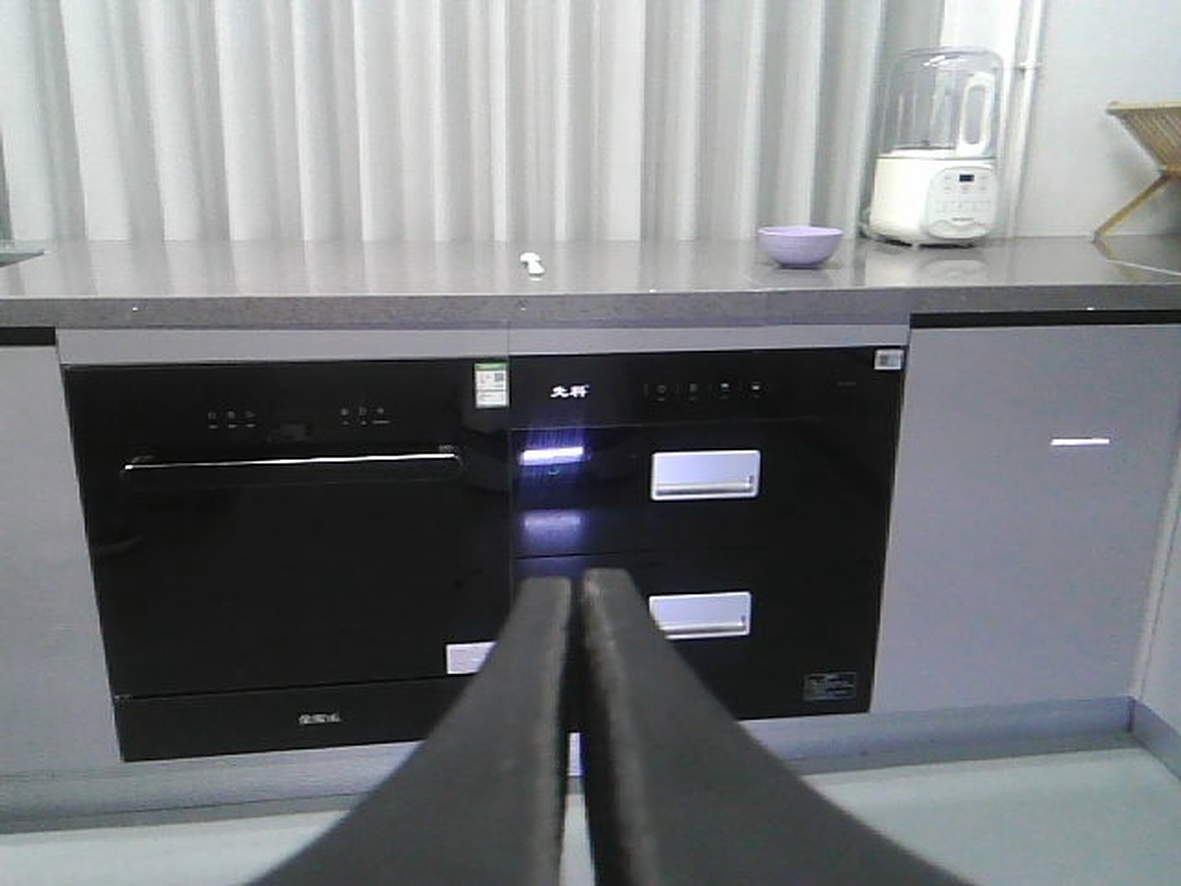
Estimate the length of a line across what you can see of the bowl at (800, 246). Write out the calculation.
Actual span ≈ 11.7 cm
Endpoints: (761, 246), (836, 246)
Span in pixels = 836 − 761 = 75 px
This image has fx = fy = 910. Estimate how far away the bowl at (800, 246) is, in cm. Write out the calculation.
Depth = focal length × actual span ÷ span in pixels = 910 × 11.7 ÷ 75 = 142.0 cm
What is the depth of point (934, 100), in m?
1.759
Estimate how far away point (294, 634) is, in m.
1.352
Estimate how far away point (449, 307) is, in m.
1.243
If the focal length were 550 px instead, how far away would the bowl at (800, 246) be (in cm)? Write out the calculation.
Depth = focal length × actual span ÷ span in pixels = 550 × 11.7 ÷ 75 = 85.8 cm
